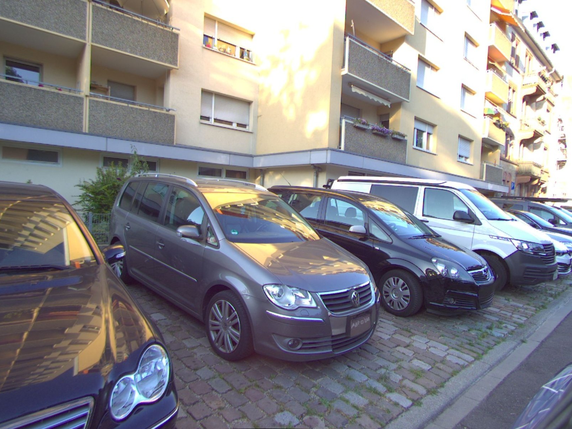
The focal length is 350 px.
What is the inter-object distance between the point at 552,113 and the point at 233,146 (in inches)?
1269

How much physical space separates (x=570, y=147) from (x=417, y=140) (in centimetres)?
3570

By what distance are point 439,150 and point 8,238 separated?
735 inches

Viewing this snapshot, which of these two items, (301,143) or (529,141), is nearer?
(301,143)

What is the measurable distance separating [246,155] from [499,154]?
19608 millimetres

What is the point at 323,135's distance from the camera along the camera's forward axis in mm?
12451

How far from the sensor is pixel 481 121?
22133 mm

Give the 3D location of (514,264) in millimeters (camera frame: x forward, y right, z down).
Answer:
(6281, 3905, 825)

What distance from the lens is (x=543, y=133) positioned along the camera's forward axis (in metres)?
29.8

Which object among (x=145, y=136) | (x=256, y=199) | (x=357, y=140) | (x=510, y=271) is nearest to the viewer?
(x=256, y=199)

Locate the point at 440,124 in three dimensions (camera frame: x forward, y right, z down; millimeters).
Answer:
(18260, 7764, -4347)

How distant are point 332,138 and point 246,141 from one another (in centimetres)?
404

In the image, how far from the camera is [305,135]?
1306 centimetres

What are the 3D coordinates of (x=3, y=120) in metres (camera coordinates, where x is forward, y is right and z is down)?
(8.93, -7.41, -2.37)

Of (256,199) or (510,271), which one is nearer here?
(256,199)

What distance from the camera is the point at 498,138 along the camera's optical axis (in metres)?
23.4

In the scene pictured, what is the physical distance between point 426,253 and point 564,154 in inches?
1749

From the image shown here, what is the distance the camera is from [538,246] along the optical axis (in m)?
6.30

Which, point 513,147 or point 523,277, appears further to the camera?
point 513,147

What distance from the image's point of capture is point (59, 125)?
10060 mm

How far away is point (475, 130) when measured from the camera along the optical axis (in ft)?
70.6

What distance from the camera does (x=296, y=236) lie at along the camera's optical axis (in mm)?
3969

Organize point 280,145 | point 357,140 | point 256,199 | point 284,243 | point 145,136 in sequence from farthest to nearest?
point 280,145
point 357,140
point 145,136
point 256,199
point 284,243
